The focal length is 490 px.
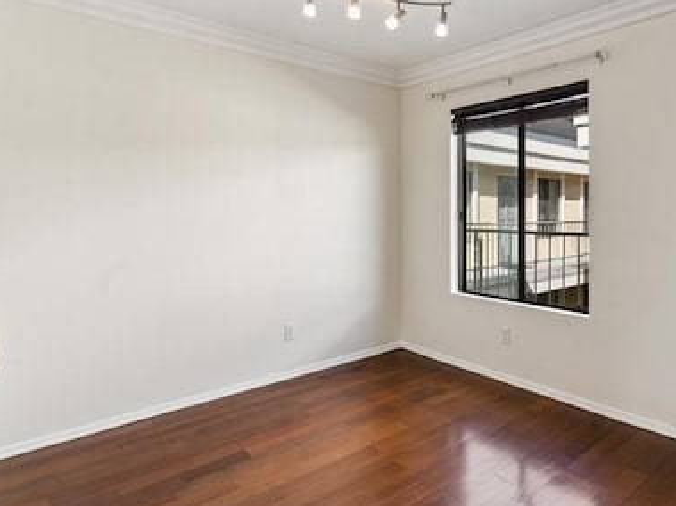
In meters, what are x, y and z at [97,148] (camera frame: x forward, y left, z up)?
(3.05, 1.34, 0.61)

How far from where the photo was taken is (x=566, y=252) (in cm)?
351

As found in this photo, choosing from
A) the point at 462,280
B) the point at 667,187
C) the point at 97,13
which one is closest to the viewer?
the point at 667,187

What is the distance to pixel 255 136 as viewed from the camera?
355 centimetres

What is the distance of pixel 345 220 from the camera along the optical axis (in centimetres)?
404

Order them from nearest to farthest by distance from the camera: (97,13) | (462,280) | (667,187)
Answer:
1. (667,187)
2. (97,13)
3. (462,280)

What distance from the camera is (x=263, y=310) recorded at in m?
3.69

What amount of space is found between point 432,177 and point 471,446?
2.16 meters

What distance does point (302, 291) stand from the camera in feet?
12.7

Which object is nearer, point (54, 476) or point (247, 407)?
point (54, 476)

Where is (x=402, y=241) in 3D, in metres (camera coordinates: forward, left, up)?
(4.39, -0.60, 0.11)

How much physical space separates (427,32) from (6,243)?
2.71m

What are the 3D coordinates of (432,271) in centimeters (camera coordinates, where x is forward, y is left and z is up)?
(411, -82, -15)

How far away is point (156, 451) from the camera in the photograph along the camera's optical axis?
289cm

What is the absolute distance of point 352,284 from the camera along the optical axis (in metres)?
4.13

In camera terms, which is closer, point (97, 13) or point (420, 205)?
point (97, 13)

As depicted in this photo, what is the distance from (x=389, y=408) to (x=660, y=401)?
5.23 ft

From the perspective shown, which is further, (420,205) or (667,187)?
(420,205)

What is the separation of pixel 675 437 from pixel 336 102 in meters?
3.20

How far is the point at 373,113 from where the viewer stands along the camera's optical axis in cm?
411

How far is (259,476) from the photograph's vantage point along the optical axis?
2558 mm

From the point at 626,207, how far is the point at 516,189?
994 mm

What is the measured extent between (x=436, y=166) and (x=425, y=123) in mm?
397
